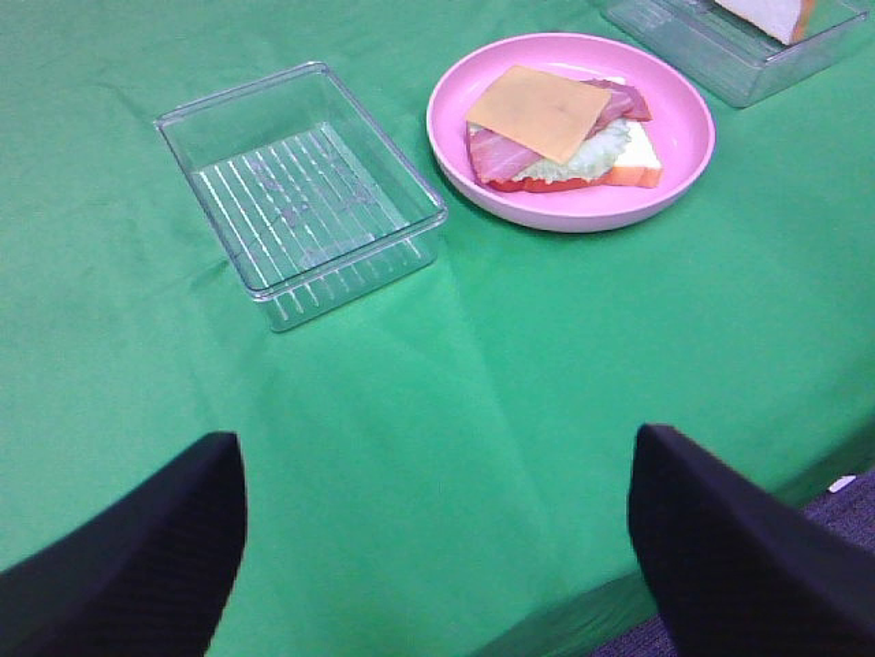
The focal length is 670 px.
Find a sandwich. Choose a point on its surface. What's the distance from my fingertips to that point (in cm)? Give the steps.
Where the fingertips would meet: at (434, 476), depth ≈ 12.1 cm
Sandwich: at (544, 130), depth ≈ 49.1 cm
Ahead = object depth - fingertip depth = 49.1 - 12.1 = 37.0 cm
Right of the fingertips ≈ 8.0 cm
Down from the fingertips ≈ -15.3 cm
Total distance = √(ahead² + right² + down²) = √(37.0² + 8.0² + (-15.3)²) = 40.8 cm
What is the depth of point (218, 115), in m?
0.499
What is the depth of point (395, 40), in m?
0.623
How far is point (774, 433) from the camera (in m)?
0.383
